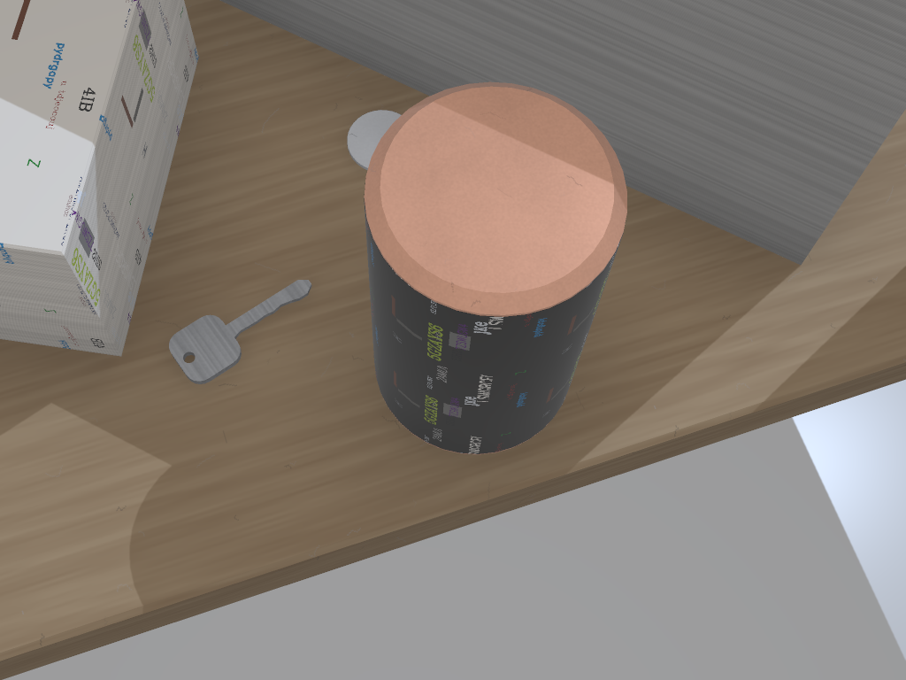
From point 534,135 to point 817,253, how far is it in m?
0.168

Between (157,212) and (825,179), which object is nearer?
(825,179)

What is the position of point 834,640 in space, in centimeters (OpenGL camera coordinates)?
(33.2, -26.1, -109.6)

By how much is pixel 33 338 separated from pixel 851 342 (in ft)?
0.905

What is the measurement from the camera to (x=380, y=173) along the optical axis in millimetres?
312

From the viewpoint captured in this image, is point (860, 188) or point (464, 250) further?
point (860, 188)

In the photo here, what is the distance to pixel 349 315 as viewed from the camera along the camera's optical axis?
0.429 meters

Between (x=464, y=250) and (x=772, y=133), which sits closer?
(x=464, y=250)

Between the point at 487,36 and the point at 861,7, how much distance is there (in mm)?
130

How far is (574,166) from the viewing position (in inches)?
12.37

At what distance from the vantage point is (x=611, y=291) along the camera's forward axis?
43.6cm

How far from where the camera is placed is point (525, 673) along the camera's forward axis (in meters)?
1.077

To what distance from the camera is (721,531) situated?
1130 millimetres

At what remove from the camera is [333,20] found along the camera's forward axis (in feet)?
1.479

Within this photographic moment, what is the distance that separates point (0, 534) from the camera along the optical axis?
0.397 metres

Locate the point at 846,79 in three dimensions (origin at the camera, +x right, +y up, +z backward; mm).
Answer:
(110, 73, -351)

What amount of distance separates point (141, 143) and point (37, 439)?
102 mm
